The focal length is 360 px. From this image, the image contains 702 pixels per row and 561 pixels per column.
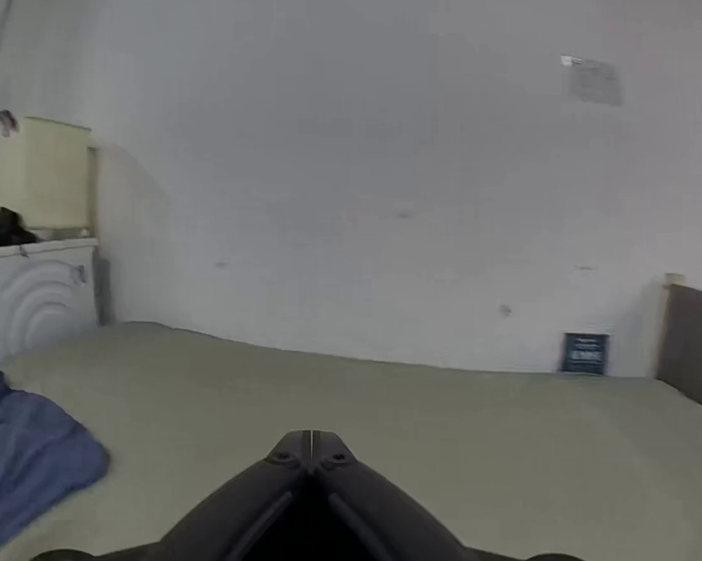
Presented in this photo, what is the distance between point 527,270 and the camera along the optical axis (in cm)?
106.7

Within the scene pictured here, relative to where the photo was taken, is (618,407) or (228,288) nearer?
(618,407)

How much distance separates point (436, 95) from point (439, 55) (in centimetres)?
15.0

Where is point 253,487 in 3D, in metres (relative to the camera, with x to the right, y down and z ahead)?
(-0.023, 0.050, 0.076)

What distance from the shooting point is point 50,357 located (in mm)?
831

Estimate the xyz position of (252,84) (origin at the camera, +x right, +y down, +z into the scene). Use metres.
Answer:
(-0.343, -0.711, 1.144)

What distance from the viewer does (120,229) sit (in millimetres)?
1340

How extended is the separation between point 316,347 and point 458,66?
1.063 meters

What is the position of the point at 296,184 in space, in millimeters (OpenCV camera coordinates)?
(-180, -321, 1169)

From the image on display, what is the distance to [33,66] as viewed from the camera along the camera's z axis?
134.4 centimetres

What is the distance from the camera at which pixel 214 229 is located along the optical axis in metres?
1.247

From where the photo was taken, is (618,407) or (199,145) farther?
(199,145)

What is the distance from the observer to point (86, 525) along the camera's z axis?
1.061 feet

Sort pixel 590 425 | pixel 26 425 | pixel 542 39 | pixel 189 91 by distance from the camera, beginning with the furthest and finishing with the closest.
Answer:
1. pixel 189 91
2. pixel 542 39
3. pixel 590 425
4. pixel 26 425

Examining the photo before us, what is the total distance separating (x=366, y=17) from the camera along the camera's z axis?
3.412 feet

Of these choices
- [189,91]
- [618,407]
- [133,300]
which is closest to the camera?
[618,407]

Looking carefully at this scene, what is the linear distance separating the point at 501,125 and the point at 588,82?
38.8 centimetres

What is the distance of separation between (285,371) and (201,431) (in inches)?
14.83

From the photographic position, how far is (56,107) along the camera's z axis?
1.336 meters

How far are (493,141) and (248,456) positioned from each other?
1.082m

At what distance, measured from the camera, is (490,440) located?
2.159ft

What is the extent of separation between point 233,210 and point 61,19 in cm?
182.5

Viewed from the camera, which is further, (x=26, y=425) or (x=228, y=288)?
(x=228, y=288)
